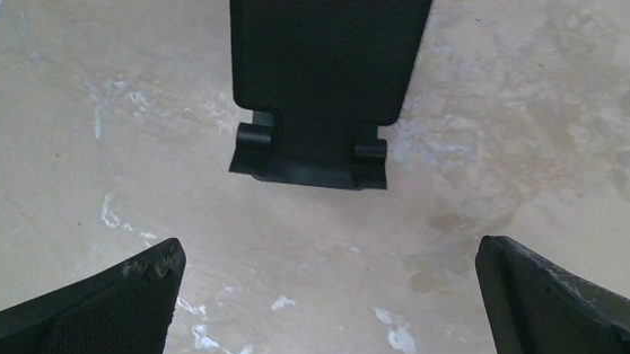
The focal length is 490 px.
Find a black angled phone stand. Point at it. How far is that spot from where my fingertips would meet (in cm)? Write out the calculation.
Where the fingertips would meet: pixel (339, 249), depth ≈ 14.8 cm
Black angled phone stand: pixel (329, 15), depth ≈ 16.2 cm
Ahead = object depth − fingertip depth = 16.2 − 14.8 = 1.4 cm
Right of the fingertips ≈ -0.4 cm
Down from the fingertips ≈ -7.6 cm
Total distance = √(ahead² + right² + down²) = √(1.4² + (-0.4)² + (-7.6)²) = 7.7 cm
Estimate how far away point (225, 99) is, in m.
0.27
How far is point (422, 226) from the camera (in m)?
0.29
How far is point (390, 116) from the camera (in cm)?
19.9
